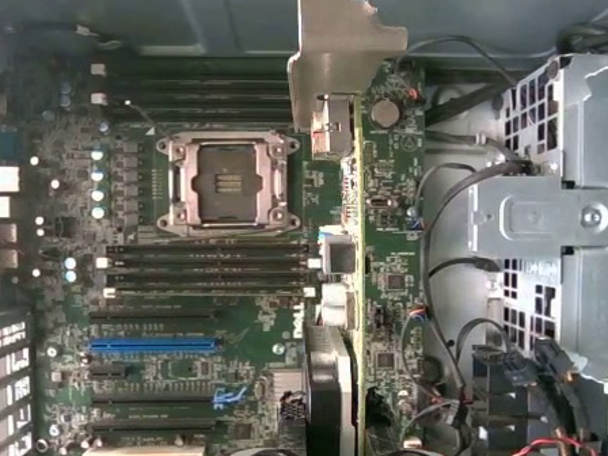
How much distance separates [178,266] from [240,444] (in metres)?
0.139

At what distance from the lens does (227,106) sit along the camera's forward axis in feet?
1.280

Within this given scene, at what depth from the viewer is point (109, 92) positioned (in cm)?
38.0

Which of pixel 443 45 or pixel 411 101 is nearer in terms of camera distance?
pixel 443 45

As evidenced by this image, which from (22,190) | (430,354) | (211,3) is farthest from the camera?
(430,354)

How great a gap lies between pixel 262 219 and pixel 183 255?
2.47 inches

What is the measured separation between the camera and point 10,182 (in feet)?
1.172

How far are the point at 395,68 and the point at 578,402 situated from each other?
0.251m

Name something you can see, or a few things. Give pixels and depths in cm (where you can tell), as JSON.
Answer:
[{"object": "motherboard", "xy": [177, 265], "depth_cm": 38.5}, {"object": "gpu", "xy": [345, 335]}, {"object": "drive cage", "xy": [596, 224], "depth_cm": 31.6}]

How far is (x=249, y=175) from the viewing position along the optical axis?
0.388 metres

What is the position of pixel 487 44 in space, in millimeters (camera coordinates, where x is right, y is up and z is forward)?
(124, 124, 366)

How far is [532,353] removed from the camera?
349 mm

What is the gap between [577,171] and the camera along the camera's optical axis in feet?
1.047

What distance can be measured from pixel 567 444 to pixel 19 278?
0.376 m

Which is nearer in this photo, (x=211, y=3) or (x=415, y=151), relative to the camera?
(x=211, y=3)

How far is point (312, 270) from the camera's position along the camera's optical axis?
0.386 metres

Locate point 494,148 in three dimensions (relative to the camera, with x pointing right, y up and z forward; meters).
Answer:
(0.146, 0.060, 0.410)

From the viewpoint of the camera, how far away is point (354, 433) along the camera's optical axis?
131 millimetres
